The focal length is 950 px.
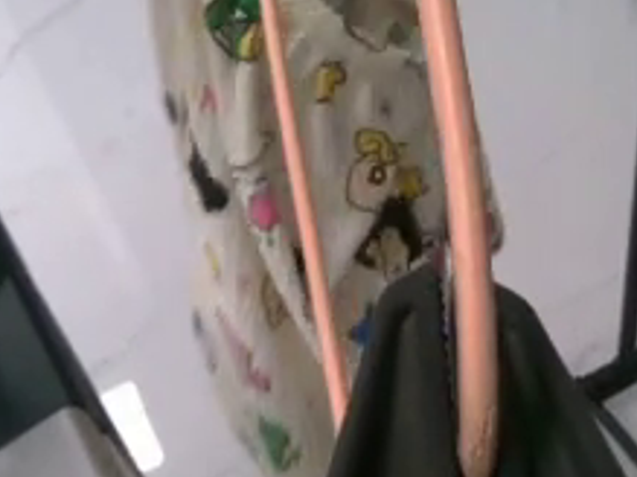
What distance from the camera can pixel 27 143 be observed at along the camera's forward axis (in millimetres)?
1855

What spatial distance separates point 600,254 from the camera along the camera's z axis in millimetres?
1455

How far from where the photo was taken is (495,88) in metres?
1.75

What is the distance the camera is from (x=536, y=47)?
1.82 meters

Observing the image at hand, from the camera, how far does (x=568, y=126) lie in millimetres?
1660

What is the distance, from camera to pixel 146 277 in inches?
61.90

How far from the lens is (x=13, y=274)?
533mm

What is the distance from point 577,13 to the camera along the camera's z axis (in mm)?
1864
